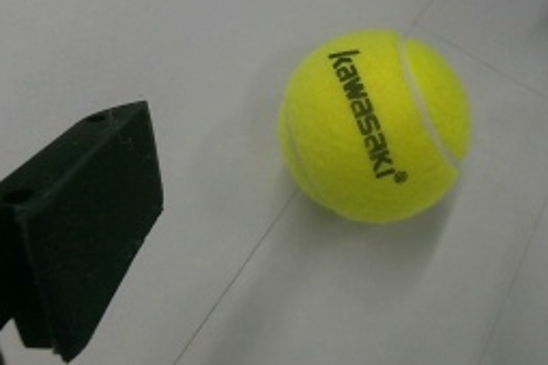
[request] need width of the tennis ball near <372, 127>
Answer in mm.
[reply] About 61 mm.
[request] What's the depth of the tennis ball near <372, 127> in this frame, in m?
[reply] About 0.135 m.
